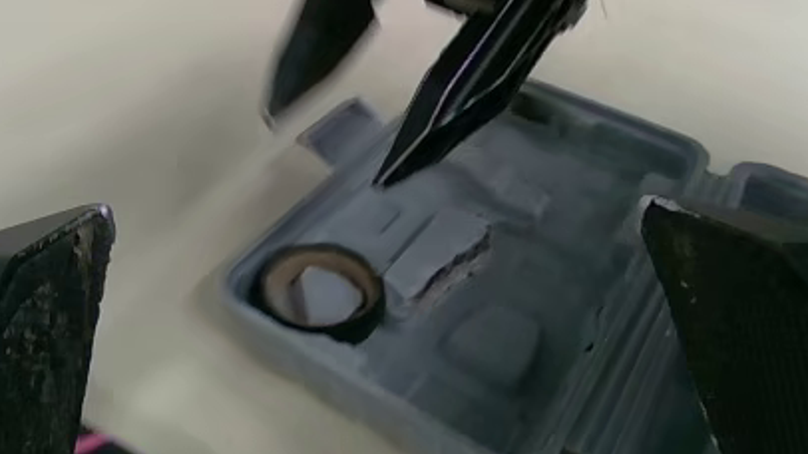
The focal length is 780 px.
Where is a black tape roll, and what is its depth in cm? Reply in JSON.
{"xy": [275, 281], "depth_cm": 26.6}
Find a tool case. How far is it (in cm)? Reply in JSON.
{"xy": [540, 357], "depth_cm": 25.0}
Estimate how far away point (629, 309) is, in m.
0.26
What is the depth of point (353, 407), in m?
0.23
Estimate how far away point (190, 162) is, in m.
0.33
